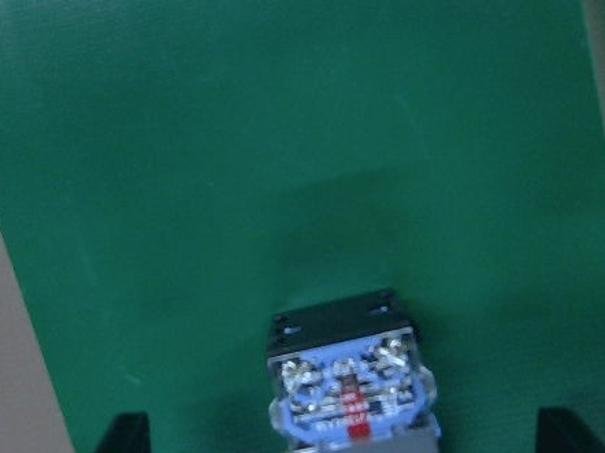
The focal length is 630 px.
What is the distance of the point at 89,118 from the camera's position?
14.9 centimetres

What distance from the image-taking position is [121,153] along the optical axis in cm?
15.1

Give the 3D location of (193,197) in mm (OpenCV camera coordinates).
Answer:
(-26, -7, 153)

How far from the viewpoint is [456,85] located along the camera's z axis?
148 mm

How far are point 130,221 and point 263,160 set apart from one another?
0.117 ft

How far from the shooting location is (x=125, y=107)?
14.8cm

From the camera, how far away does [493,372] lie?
0.164 metres

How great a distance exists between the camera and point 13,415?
0.795 feet

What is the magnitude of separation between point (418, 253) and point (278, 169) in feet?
0.132

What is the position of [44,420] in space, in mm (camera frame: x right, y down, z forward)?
(-98, 73, 243)

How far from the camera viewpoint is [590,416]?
16.6cm

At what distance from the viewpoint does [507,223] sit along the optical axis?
0.155 metres

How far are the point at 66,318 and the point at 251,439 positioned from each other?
2.22 inches

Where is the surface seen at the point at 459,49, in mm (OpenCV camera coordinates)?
(37, -41, 147)

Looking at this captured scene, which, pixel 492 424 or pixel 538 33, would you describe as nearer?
pixel 538 33

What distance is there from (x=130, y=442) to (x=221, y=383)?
0.113ft

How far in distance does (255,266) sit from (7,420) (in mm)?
146

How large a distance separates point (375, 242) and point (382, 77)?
0.132 ft

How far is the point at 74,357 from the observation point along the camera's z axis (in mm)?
161
